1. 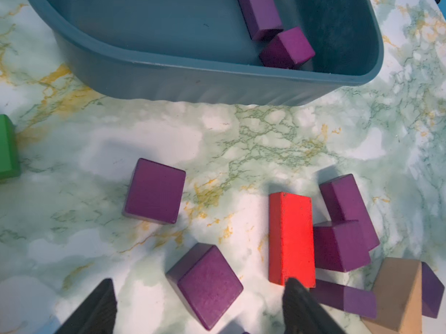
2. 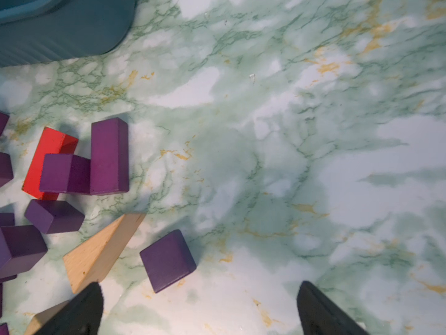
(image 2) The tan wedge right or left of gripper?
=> left
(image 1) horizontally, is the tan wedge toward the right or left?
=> right
